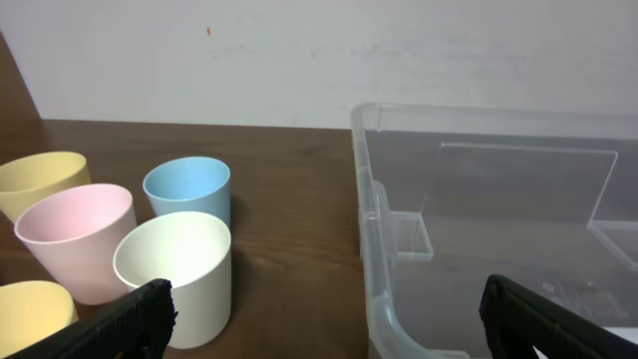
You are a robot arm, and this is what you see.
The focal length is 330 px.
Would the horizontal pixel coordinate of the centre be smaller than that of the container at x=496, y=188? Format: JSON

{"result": "yes"}

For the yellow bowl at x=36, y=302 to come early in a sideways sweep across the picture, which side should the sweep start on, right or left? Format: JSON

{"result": "left"}

